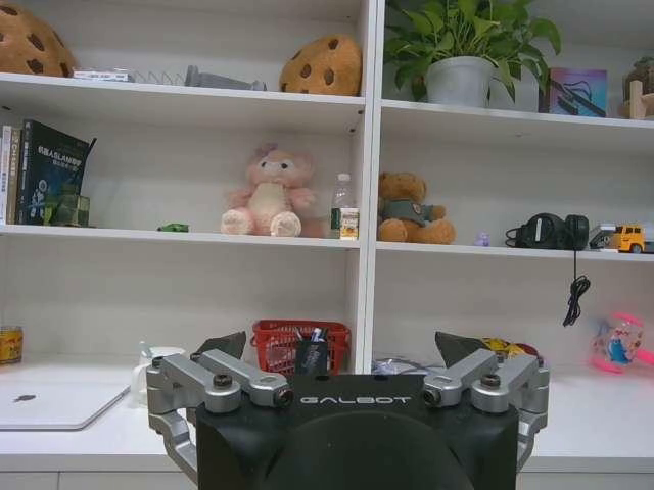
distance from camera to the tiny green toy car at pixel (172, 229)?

0.963 m from the camera.

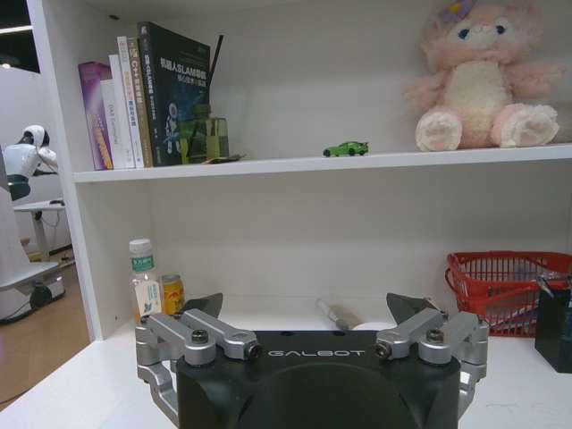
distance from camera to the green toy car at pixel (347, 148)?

0.598 m from the camera.

